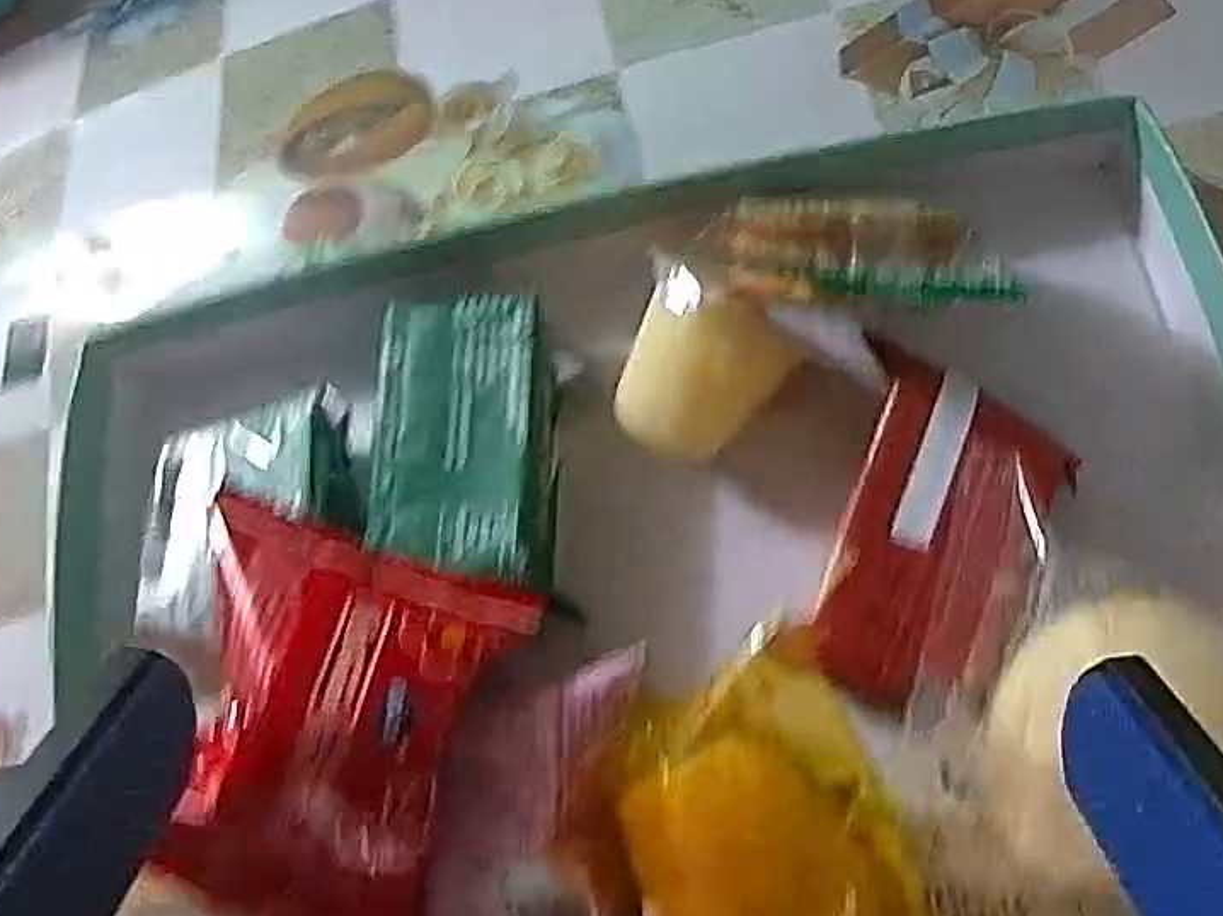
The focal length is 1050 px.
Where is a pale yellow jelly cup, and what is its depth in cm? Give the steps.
Location: (700, 373)
Endpoints: (640, 317), (752, 422)
Size in the image = √((752 - 640)² + (422 - 317)²) = 154 px
Real size ≈ 3.3 cm
Depth = focal length · real size / size in the image = 1050 · 3.3 / 154 = 22.5 cm
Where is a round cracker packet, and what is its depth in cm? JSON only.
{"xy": [833, 242], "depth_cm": 20.4}
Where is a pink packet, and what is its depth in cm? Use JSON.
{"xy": [544, 889], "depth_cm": 17.7}
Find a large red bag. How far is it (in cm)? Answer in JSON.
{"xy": [339, 727], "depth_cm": 17.6}
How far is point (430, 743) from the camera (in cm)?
18.2
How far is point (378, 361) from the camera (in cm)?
26.9
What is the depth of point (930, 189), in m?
0.25
